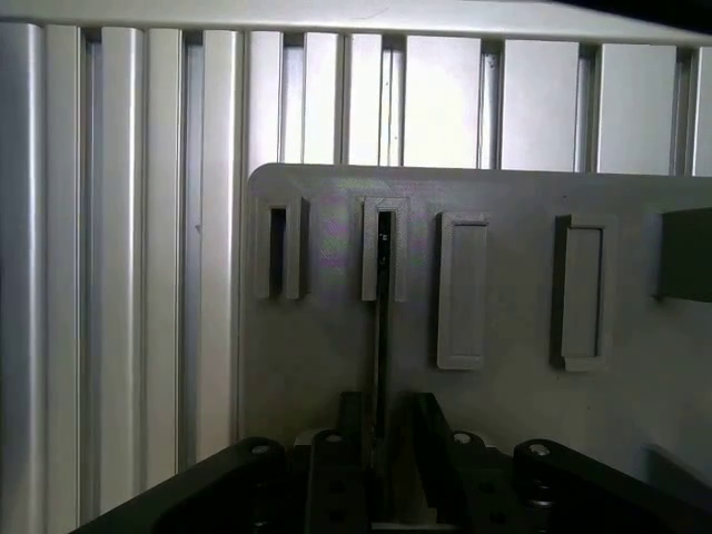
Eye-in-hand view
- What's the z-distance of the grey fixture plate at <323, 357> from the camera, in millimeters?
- About 170mm from the camera.
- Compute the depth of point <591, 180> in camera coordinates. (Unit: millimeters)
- The camera is 170mm from point <591, 180>.
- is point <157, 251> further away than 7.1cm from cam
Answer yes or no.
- yes
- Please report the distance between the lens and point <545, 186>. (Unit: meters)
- Roughly 0.169m.
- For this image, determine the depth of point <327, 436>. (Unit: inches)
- Estimated at 4.4in.
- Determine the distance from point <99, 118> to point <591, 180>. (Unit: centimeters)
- ~19.8cm
